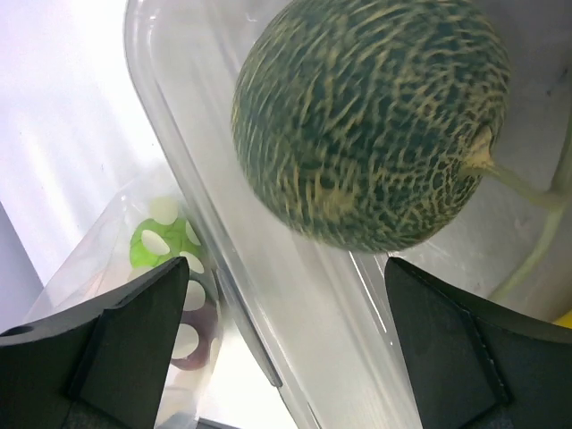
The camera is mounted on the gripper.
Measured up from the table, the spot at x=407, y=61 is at 101mm.
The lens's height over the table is 223mm.
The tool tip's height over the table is 117mm.
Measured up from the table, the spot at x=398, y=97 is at 107mm.
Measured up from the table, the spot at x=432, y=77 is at 99mm.
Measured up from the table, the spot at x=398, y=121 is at 109mm.
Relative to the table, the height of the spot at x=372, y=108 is 112mm.
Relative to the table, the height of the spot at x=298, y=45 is 111mm.
